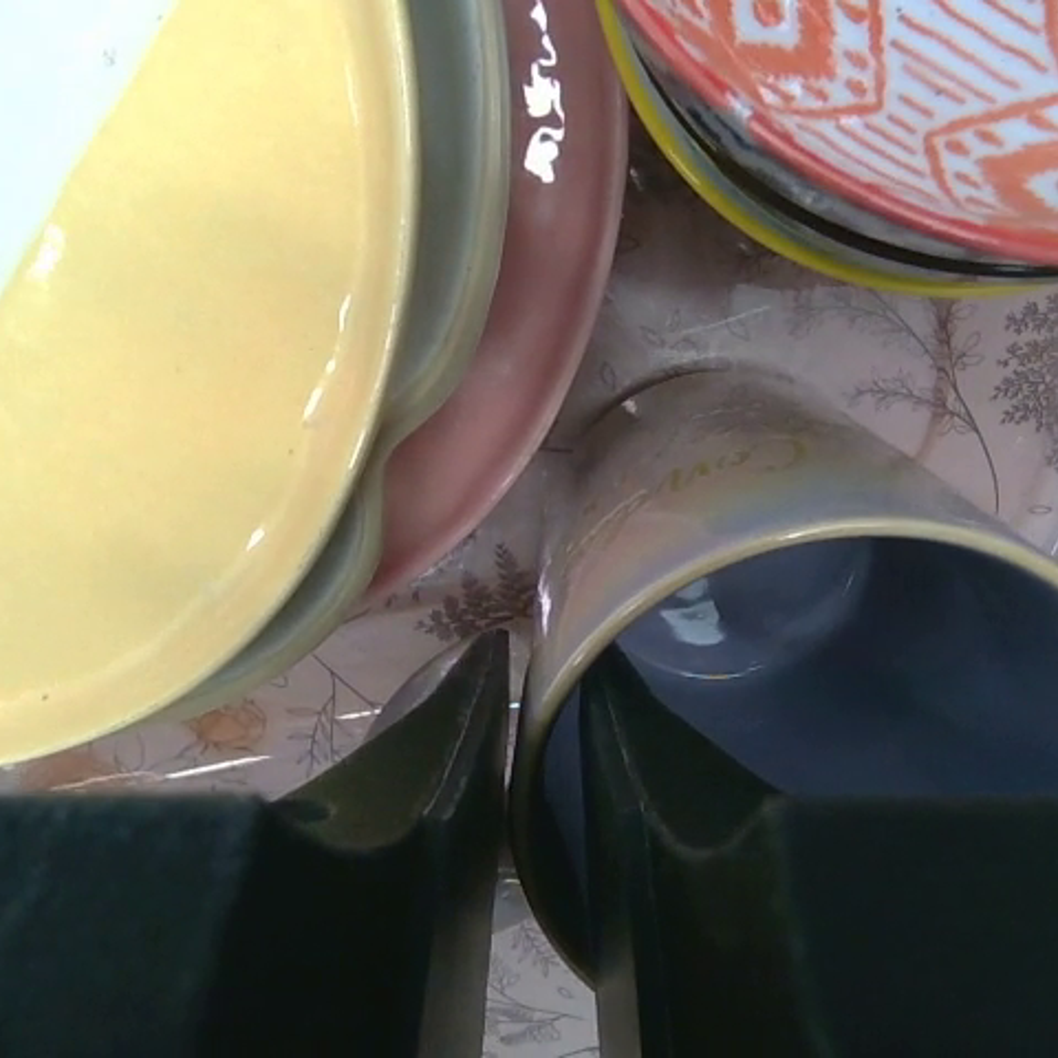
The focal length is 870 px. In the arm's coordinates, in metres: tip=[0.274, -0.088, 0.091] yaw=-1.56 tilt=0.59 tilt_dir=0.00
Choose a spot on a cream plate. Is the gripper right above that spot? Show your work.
Cream plate: at (133, 214)
Where the gripper would land: (544, 629)
Error right in the image ≈ -0.058 m
Error up in the image ≈ 0.071 m
Image right, in the arm's axes = (cos(yaw), sin(yaw)) = (cos(-1.56), sin(-1.56)) = (0.011, -1.000)
Image up, in the arm's axes = (-sin(yaw), cos(yaw)) = (1.000, 0.011)
Move = error right × image right + error up × image up = -0.058 × (0.011, -1.000) + 0.071 × (1.000, 0.011) = (0.070, 0.059) m
Goal = tip + move = (0.274, -0.088) + (0.070, 0.059) = (0.344, -0.029) m
Distance to move = √(0.070² + 0.059²) = 0.092 m
Lined up (within 0.02 m)? 0.092 ≥ 0.02, so no
